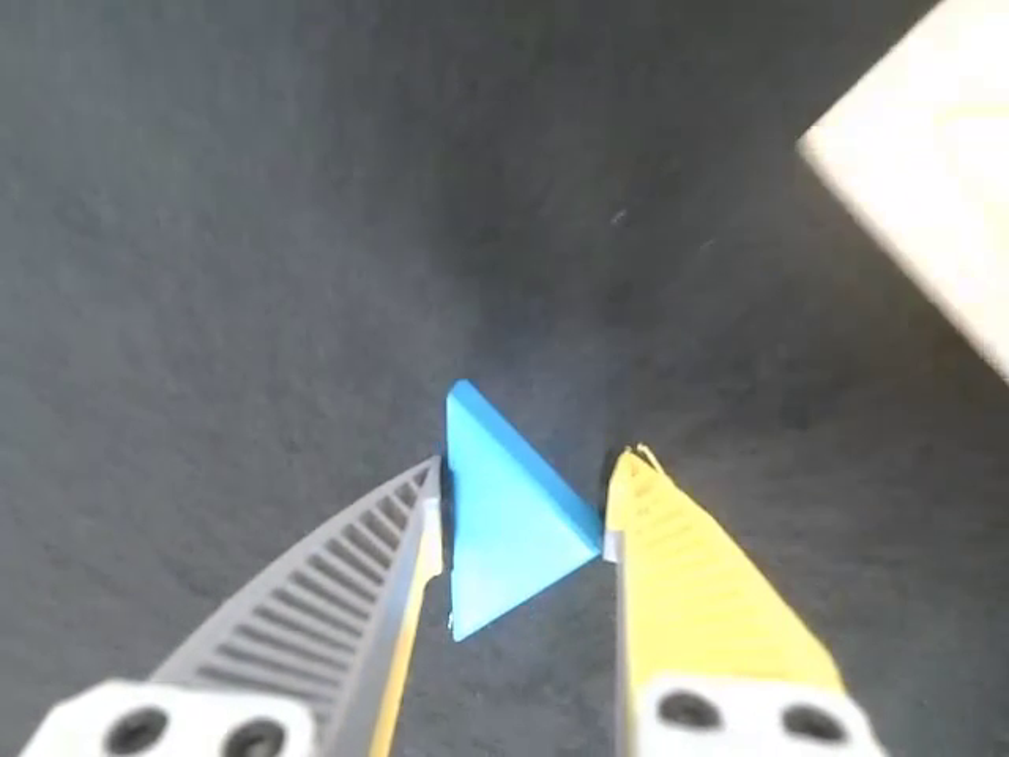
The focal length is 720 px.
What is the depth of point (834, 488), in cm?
15.8
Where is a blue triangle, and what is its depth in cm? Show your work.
Pixel: (527, 532)
Edges: (455, 511), (590, 507)
Size in the image = √((590 − 455)² + (511 − 507)²) = 135 px
Real size ≈ 3.0 cm
Depth = focal length × real size ÷ size in the image = 720 × 3.0 ÷ 135 = 16.0 cm
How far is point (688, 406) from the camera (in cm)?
15.3
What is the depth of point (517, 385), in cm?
15.3
